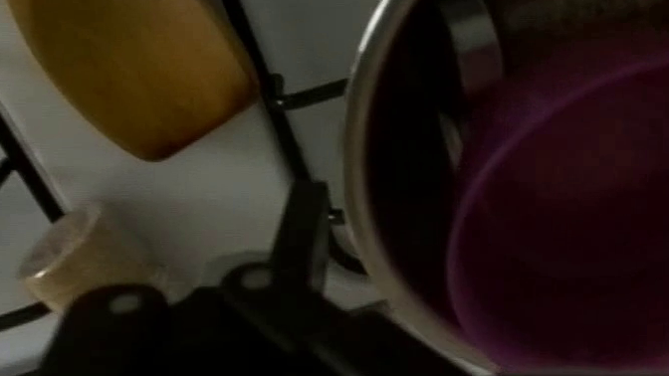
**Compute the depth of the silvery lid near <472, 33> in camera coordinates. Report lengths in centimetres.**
20.9 cm

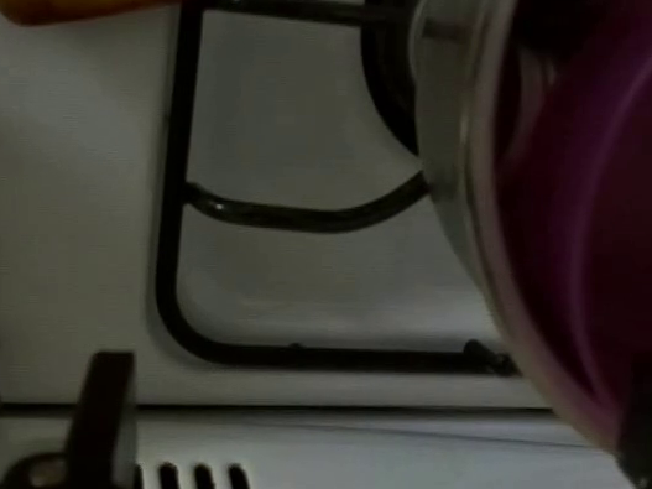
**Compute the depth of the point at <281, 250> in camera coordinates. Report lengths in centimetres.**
30.7 cm

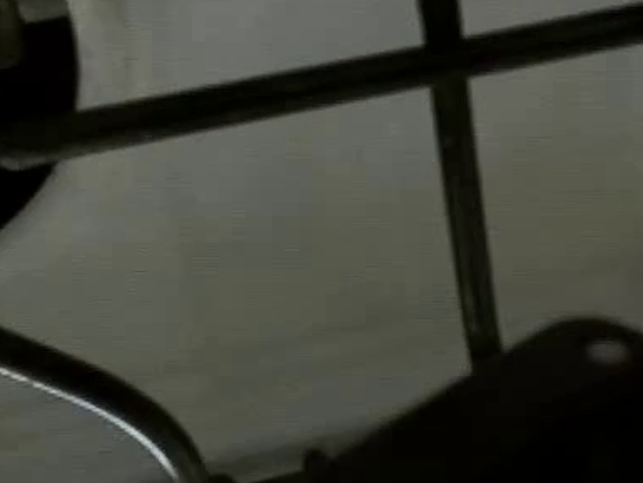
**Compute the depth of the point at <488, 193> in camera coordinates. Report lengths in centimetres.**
27.1 cm

